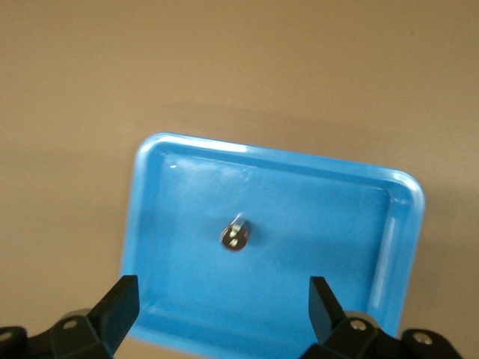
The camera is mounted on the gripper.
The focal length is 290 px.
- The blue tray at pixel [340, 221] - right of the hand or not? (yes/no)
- Yes
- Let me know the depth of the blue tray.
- 14.0 inches
